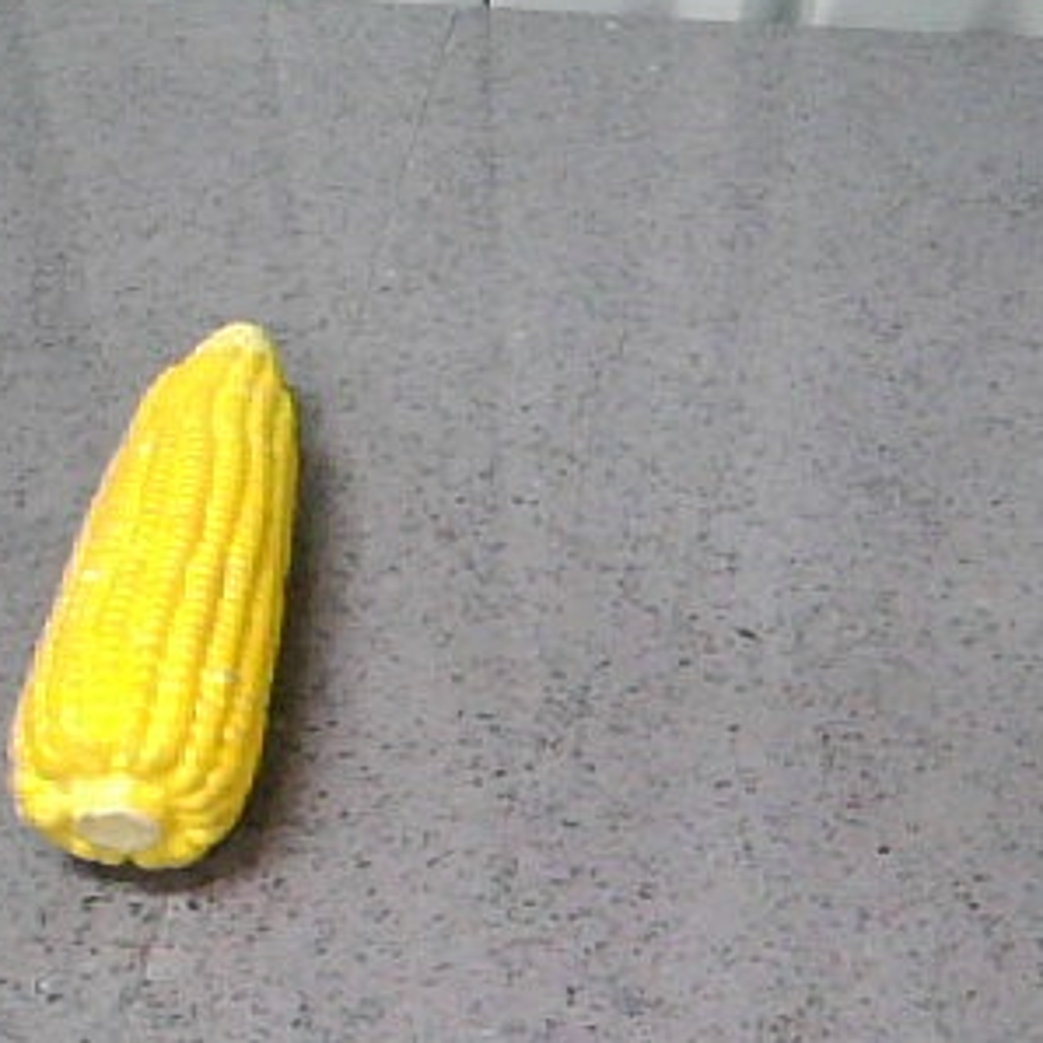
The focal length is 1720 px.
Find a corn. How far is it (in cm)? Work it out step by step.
Location: (152, 670)
Opposite edges: (68, 566), (278, 619)
Size in pixels = √((278 - 68)² + (619 - 566)²) = 217 px
Real size ≈ 4.7 cm
Distance = focal length · real size / size in pixels = 1720 · 4.7 / 217 = 37.3 cm
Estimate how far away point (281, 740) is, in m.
0.406
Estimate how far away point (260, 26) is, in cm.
67.4
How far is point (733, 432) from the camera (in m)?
0.495
